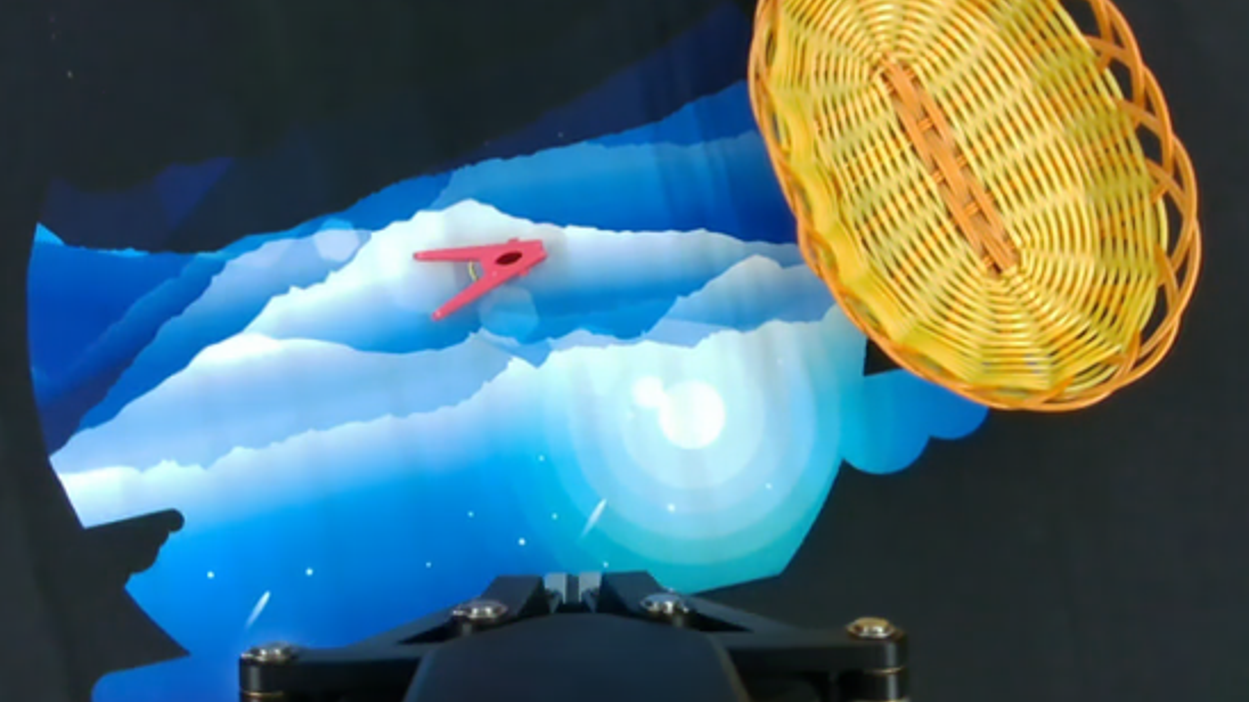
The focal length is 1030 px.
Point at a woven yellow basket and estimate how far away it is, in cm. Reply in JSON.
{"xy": [978, 156], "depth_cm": 43.1}
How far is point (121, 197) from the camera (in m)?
0.455
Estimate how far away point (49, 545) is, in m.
0.454
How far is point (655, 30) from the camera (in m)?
0.447
